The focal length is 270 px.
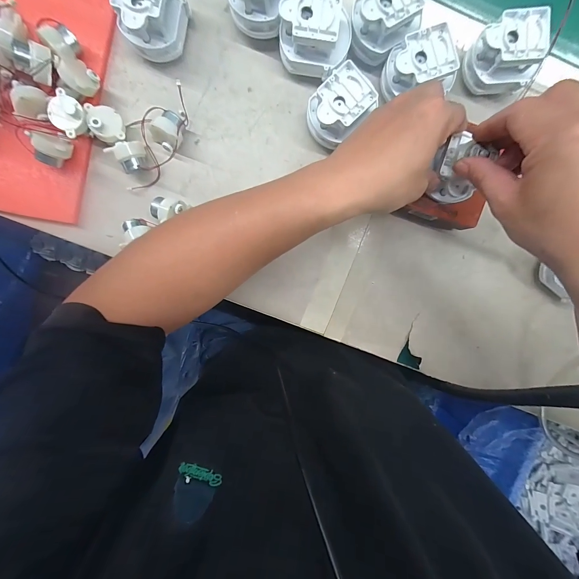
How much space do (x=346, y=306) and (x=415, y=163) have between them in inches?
6.72

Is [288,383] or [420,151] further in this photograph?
[288,383]

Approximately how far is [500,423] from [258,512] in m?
0.63

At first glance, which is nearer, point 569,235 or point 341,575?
point 341,575

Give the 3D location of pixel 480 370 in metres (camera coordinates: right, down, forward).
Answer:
(0.234, 0.099, 0.334)

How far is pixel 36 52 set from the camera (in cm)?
24.7

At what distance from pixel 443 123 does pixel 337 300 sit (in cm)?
19.1

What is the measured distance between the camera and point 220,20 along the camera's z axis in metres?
0.29

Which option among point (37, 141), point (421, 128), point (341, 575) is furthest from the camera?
point (37, 141)

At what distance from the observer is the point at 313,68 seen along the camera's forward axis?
10.93 inches

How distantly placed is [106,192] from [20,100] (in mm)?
98

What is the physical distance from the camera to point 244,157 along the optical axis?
11.89 inches

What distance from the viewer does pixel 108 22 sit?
0.927 ft

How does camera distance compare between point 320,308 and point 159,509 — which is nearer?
point 159,509

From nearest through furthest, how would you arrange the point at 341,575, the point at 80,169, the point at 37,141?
the point at 341,575 < the point at 37,141 < the point at 80,169

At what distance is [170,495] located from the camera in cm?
15.7

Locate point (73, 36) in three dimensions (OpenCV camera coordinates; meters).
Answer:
(-0.207, -0.243, 0.262)

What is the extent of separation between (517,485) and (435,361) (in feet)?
1.45

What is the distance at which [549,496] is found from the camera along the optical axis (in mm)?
661

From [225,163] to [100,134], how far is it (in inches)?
4.84

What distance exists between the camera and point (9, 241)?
571 mm

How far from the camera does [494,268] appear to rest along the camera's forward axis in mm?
322

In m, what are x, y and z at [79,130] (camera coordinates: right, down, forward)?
(-0.207, -0.157, 0.268)
